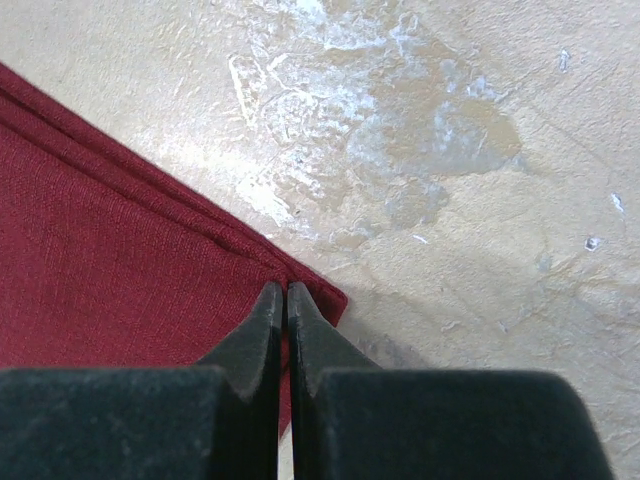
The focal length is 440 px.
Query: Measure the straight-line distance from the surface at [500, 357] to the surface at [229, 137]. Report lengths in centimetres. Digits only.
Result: 11.7
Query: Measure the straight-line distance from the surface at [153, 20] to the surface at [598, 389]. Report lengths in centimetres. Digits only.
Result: 19.3
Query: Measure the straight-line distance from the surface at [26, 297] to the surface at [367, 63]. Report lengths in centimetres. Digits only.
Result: 16.6
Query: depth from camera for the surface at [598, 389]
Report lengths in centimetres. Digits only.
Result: 13.8
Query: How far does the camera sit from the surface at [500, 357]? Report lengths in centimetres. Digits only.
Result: 14.3
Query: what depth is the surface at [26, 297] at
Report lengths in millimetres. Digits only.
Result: 176
